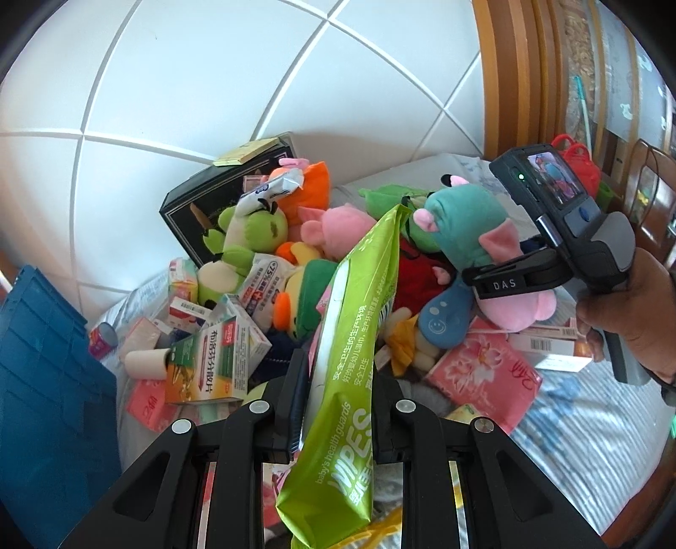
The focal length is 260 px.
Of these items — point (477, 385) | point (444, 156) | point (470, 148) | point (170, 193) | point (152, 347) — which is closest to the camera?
point (477, 385)

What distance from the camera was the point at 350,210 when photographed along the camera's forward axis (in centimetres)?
32.4

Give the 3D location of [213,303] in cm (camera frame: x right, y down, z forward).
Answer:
(-17.2, 2.1, 34.8)

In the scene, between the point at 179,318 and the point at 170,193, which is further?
the point at 170,193

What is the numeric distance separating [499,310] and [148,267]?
0.76m

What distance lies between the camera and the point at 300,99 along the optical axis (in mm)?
468

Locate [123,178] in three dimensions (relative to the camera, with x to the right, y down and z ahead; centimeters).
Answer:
(-47.8, -25.3, 40.9)

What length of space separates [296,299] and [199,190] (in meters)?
0.31

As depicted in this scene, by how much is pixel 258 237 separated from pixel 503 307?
0.30 metres

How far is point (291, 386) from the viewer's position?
0.279 ft

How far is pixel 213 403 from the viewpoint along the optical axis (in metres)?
0.25

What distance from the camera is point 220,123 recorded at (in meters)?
0.44

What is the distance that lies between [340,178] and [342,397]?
2.147 feet

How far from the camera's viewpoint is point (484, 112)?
0.57 meters

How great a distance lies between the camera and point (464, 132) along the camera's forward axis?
2.177 feet

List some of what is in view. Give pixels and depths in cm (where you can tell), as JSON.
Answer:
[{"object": "pale striped bed sheet", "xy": [591, 443]}, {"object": "green wipes pack", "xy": [350, 359], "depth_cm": 9.0}]

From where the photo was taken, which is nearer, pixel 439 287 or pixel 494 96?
pixel 439 287

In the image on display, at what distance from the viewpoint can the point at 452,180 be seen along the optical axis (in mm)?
284
